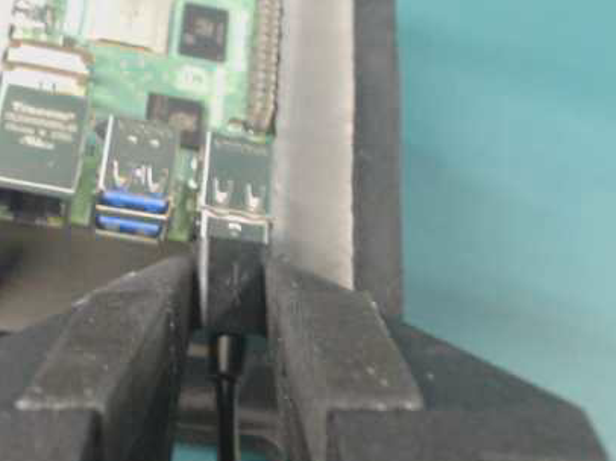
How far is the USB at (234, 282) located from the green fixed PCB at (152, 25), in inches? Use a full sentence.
Taking depth into account, the USB at (234, 282) and the green fixed PCB at (152, 25) are 2.0 inches apart.

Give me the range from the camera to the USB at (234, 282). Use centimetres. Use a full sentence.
In camera coordinates, the USB at (234, 282) has a depth of 16.4 centimetres.

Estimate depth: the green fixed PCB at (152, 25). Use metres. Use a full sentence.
The range from the camera to the green fixed PCB at (152, 25) is 0.179 metres.

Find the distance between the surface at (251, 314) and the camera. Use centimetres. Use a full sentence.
The z-distance from the camera to the surface at (251, 314) is 16.4 centimetres.

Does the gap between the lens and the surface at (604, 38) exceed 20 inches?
No

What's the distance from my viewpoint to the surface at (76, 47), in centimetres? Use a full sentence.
Relative to the camera, the surface at (76, 47) sits at a depth of 17.0 centimetres.

